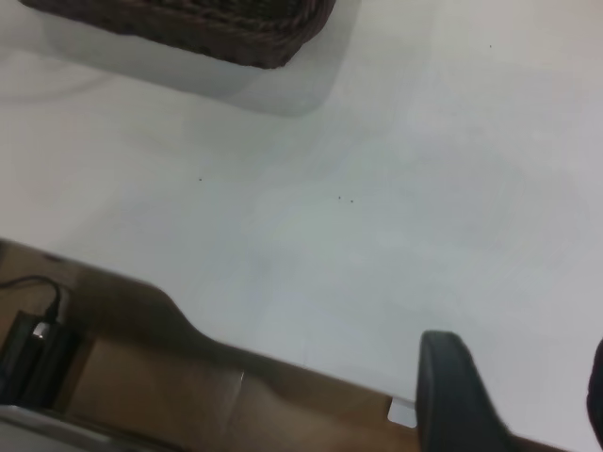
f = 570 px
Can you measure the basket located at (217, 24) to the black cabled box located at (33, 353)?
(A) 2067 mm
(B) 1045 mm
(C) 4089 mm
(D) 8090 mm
B

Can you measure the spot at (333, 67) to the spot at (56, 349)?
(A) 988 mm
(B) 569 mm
A

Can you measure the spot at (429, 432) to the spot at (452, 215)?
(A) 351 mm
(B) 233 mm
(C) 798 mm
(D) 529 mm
A

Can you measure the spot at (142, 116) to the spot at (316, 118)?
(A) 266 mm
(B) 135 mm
B

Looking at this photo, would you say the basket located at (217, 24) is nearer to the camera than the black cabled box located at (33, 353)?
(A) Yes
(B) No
A

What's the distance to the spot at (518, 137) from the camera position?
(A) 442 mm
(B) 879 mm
A

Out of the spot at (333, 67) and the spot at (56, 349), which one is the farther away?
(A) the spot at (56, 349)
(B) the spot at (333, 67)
A

